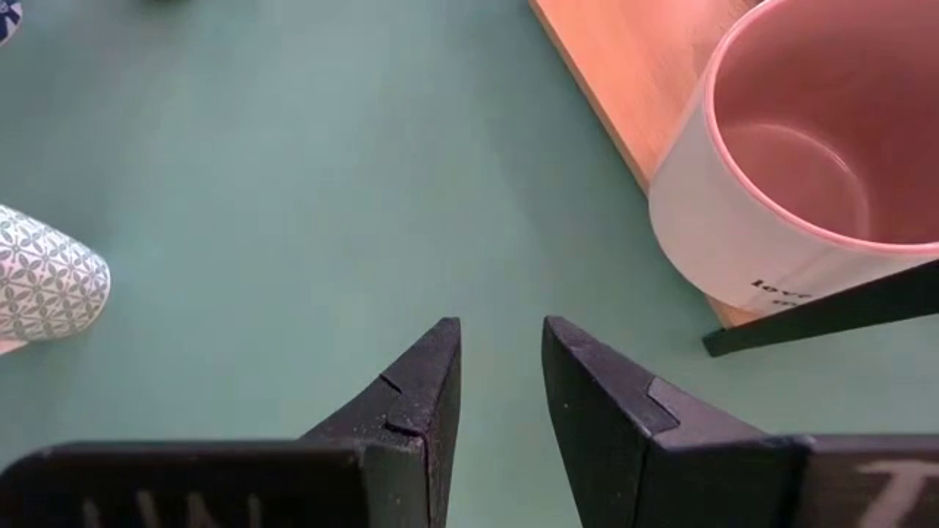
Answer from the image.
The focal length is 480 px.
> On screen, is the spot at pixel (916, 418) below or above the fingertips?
Below
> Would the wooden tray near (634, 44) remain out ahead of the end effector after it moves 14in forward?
No
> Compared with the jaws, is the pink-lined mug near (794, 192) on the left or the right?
Right
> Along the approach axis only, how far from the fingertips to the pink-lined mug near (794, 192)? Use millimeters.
117mm
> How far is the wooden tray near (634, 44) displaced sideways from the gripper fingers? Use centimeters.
Right 8.5cm
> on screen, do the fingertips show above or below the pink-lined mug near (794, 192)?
Below
